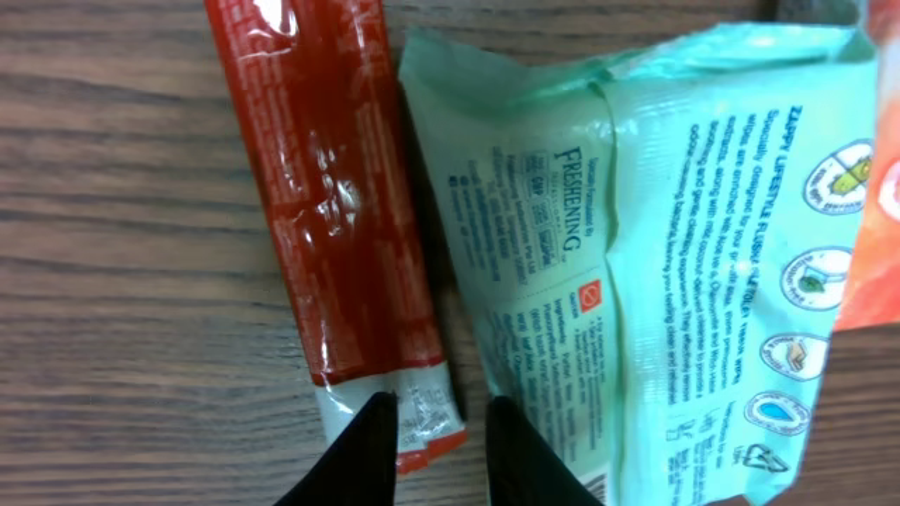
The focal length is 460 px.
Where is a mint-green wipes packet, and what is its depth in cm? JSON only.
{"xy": [661, 253], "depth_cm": 8.4}
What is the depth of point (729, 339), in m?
0.092
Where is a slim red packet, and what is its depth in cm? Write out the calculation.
Location: (324, 197)
Edge pixels: (276, 245), (411, 207)
Apparent size = √((411 - 276)² + (245 - 207)²) = 140 px
True size ≈ 2.7 cm
Depth = focal length · true size / apparent size = 460 · 2.7 / 140 = 8.9 cm
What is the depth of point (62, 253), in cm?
9.2
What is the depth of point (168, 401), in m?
0.105
